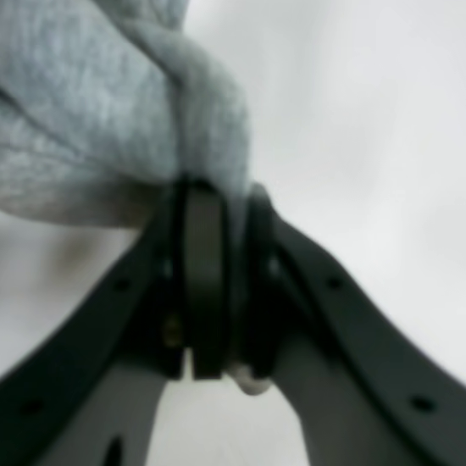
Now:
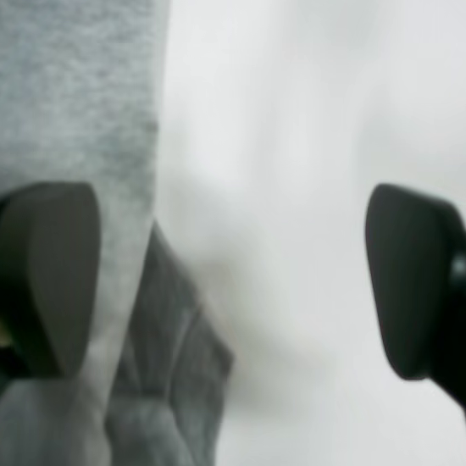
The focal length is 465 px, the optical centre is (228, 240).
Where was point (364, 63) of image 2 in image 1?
out of view
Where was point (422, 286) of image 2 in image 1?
on the gripper
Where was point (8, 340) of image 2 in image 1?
on the gripper
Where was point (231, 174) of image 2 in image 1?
out of view
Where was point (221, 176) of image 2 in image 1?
out of view
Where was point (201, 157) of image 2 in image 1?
out of view
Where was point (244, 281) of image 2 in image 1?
out of view
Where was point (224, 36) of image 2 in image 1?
out of view
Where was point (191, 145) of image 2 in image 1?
out of view
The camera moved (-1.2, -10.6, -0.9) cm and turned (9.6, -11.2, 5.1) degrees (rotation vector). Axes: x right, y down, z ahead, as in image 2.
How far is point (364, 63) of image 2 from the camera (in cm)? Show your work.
In image 1: out of view, so can't triangulate
Depth by eye ≈ 19.1 cm
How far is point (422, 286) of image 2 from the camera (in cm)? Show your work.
In image 1: it moves with the camera, so can't triangulate
Depth by eye ≈ 8.0 cm
